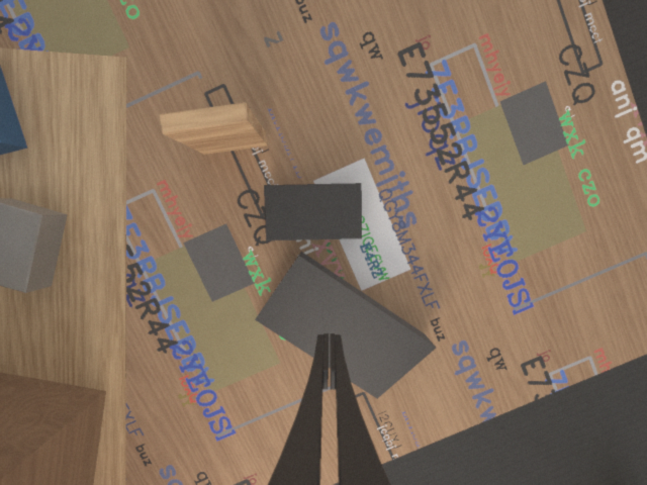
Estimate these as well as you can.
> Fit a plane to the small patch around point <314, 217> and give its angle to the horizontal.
0°
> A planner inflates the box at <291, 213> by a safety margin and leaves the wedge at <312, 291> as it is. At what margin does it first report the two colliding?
1.1 centimeters
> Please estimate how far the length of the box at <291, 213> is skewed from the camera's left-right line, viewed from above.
1°
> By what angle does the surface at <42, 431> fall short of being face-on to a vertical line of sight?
90°
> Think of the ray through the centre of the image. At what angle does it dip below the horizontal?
84°
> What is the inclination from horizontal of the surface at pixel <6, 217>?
0°
